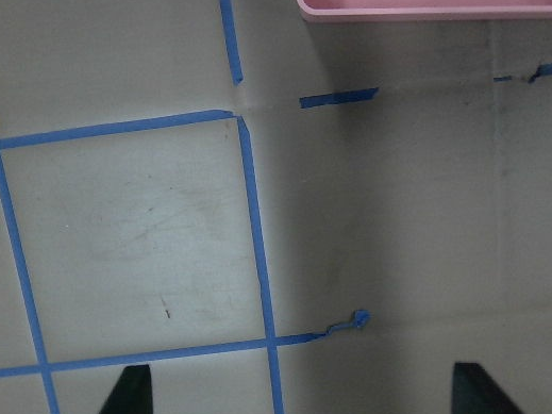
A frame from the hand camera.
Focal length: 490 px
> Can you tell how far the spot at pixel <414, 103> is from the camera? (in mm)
474 mm.
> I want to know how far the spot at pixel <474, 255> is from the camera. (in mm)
I'd estimate 509 mm.
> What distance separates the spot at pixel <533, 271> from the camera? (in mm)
514 mm or so.
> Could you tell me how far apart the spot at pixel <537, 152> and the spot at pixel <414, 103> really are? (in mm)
The distance is about 133 mm.
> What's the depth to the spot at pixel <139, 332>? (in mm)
Estimated at 522 mm.
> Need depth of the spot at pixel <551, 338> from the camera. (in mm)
The spot at pixel <551, 338> sits about 531 mm away.
